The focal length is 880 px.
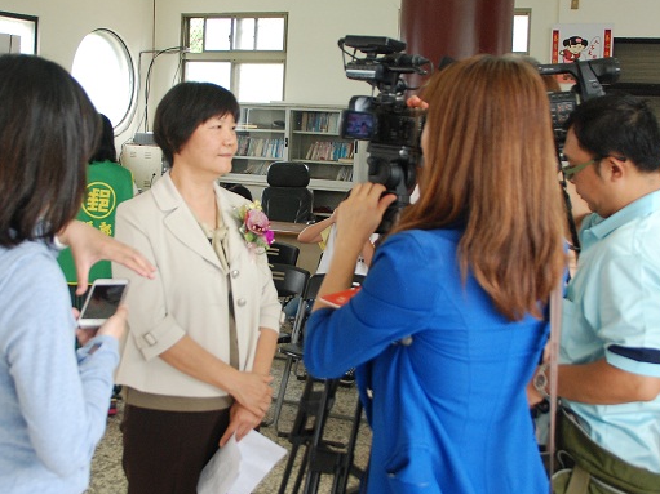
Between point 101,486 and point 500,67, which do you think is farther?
point 101,486

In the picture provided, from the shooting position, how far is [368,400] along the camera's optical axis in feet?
5.01

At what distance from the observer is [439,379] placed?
1371mm

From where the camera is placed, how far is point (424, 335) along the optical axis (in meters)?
1.37

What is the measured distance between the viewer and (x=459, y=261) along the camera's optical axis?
1.33 m

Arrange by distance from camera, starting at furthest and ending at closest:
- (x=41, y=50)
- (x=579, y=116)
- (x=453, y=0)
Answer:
1. (x=41, y=50)
2. (x=453, y=0)
3. (x=579, y=116)

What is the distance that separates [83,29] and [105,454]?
25.5 ft

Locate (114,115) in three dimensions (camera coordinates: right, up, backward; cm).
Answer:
(-286, 174, -1156)

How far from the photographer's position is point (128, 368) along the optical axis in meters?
2.05

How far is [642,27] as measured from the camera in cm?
969

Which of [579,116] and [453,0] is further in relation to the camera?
[453,0]

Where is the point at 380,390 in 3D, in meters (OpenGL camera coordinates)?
(0.08, -0.23, -1.44)

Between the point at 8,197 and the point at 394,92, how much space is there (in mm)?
800

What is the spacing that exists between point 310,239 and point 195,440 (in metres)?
0.90

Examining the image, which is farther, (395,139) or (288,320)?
(288,320)

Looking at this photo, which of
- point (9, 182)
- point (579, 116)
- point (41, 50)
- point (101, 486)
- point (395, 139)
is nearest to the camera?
point (9, 182)

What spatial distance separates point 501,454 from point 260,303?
3.12 feet

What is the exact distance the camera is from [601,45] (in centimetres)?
978

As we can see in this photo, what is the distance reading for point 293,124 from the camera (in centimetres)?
1100

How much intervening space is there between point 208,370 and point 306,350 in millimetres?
566

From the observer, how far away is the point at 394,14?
10663 mm

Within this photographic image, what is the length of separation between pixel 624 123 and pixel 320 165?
29.8 ft

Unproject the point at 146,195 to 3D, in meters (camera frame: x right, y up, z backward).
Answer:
(-0.44, 0.12, -2.09)
